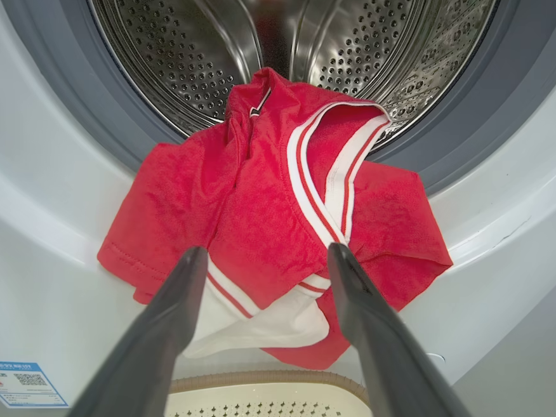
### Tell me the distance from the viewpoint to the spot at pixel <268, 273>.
approx. 17.8 cm

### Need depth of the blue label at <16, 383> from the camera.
approx. 31.0 cm

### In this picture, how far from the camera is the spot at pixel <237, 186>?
approx. 17.9 cm

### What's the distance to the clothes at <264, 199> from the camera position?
approx. 17.6 cm

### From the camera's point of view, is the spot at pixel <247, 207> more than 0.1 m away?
yes

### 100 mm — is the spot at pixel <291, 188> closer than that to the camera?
no

